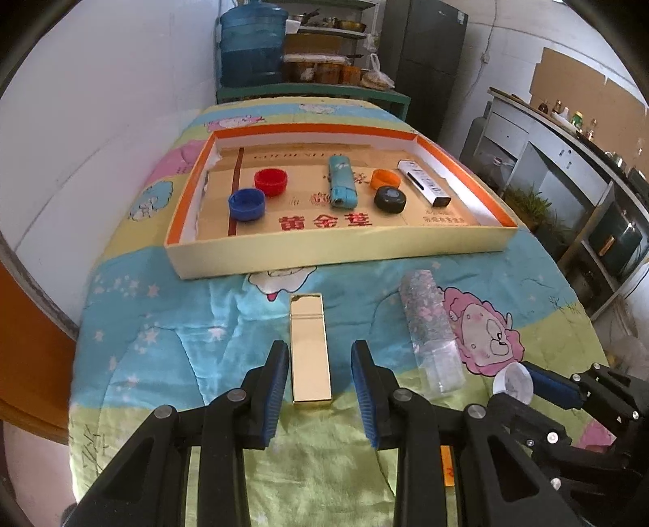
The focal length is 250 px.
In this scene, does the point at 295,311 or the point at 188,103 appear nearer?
the point at 295,311

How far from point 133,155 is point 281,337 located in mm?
295

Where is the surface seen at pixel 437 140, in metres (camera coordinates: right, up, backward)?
(1.144, 1.401, -1.958)

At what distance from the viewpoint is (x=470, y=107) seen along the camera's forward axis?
1476 mm

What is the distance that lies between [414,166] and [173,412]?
0.32 meters

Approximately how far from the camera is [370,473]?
95mm

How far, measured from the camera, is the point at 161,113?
10.73 inches

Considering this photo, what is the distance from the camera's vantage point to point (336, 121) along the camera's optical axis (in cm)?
40.9

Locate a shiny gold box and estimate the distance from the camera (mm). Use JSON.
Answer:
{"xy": [310, 349], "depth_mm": 119}

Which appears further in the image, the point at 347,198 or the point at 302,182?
the point at 302,182

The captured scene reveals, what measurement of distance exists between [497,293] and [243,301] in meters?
0.20

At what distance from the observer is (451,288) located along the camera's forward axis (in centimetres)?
17.0

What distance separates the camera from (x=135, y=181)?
22.8cm

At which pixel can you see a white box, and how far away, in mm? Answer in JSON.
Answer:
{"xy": [424, 183], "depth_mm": 242}

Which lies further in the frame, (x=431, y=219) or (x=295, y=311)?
(x=431, y=219)

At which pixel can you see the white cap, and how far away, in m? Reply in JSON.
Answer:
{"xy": [513, 383], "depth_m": 0.111}

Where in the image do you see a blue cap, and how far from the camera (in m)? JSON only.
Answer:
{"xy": [246, 204], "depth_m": 0.192}

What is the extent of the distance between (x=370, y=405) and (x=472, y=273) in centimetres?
15.9

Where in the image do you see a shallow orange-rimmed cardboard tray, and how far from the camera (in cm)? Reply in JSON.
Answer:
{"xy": [337, 253], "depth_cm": 16.3}

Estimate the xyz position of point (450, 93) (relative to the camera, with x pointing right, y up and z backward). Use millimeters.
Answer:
(1144, 1678, -1501)

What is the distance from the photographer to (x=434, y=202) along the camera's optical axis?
0.765ft

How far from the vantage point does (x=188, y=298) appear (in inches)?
5.68
